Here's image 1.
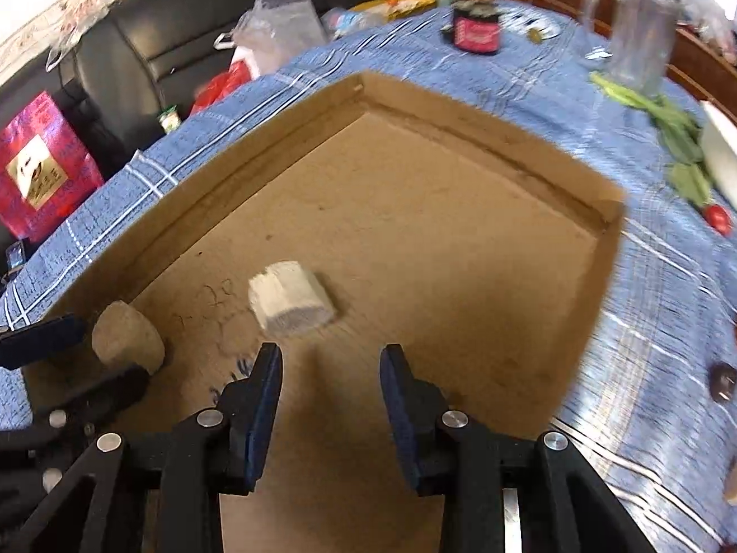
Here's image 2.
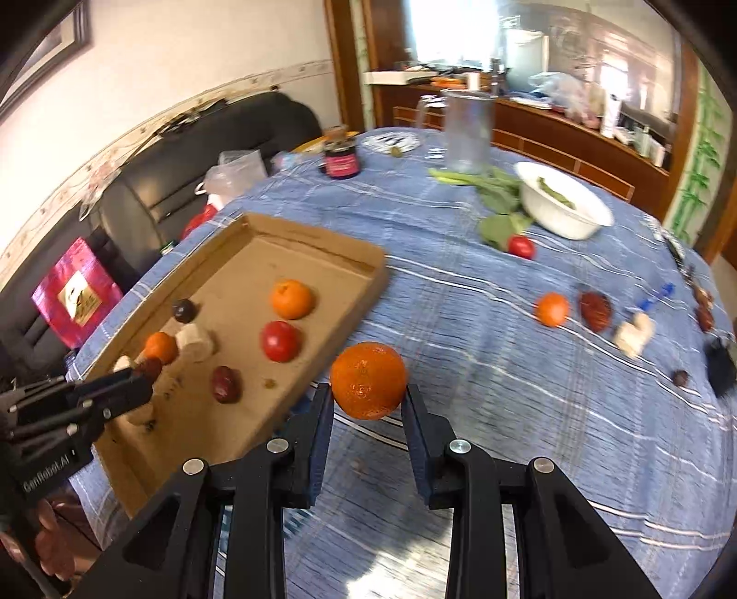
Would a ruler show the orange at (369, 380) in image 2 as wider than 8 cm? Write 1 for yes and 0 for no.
0
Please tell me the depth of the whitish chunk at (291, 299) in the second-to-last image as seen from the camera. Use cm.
13.8 cm, roughly.
